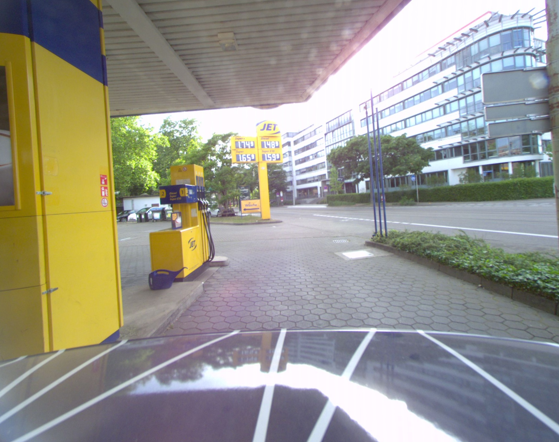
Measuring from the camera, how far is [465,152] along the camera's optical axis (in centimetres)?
3535

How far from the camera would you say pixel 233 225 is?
19538 mm

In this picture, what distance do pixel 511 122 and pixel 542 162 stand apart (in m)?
42.2

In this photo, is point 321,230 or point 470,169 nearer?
point 321,230

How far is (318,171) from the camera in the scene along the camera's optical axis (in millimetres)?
69450

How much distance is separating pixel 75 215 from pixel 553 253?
10.1 metres

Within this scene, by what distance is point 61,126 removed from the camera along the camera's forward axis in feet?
7.30

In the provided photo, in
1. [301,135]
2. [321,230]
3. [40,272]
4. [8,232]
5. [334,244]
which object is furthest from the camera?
[301,135]

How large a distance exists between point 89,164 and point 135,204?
3805cm

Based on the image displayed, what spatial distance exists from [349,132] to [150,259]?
184 ft

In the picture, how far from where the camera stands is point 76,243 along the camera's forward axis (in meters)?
2.37

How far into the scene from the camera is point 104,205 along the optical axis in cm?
268

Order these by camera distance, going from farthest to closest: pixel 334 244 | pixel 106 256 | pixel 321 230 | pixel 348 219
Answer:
pixel 348 219, pixel 321 230, pixel 334 244, pixel 106 256

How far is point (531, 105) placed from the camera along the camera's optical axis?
5.89m

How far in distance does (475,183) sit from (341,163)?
57.0 ft

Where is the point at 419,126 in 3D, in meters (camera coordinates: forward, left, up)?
(39.52, -21.73, 14.62)

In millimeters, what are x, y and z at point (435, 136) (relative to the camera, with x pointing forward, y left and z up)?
(37507, -22856, 12459)

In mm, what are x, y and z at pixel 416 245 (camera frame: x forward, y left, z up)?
(6593, -3386, -587)

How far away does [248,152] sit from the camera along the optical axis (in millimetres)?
20123

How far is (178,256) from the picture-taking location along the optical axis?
471cm

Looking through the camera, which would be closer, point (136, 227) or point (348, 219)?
point (348, 219)

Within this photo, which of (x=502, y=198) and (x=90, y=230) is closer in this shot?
(x=90, y=230)

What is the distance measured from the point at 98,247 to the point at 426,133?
4545cm
